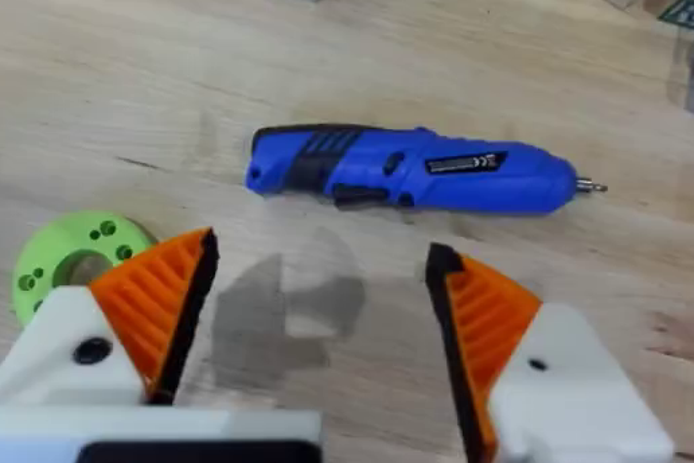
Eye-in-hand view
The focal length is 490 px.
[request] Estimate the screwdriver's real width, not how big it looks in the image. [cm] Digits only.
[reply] 4.8
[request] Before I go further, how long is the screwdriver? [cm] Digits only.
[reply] 19.9
